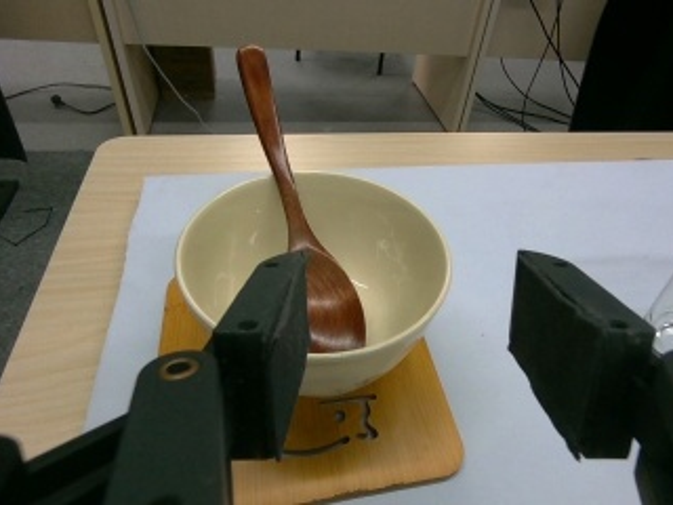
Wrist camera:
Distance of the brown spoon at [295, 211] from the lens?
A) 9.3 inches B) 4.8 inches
A) 9.3 inches
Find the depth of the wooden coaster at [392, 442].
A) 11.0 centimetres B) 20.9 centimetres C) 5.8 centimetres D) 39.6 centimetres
B) 20.9 centimetres
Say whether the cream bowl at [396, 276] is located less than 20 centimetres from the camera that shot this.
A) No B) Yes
A) No
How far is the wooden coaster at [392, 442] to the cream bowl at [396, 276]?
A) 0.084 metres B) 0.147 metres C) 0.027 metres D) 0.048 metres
A) 0.084 metres
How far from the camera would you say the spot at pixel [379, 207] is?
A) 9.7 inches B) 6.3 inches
A) 9.7 inches
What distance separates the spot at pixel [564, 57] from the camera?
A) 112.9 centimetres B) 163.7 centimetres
B) 163.7 centimetres
